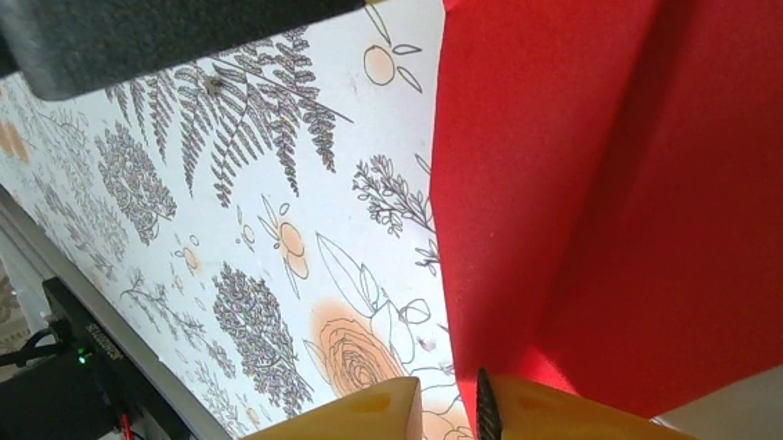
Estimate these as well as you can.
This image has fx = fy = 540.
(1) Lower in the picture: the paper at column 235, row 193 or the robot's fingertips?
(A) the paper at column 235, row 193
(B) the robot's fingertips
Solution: B
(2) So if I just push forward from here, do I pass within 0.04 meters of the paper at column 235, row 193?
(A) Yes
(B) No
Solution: B
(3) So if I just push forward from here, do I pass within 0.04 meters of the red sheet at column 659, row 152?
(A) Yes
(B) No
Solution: B
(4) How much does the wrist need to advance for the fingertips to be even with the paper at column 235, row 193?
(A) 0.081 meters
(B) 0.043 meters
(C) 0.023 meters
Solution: A
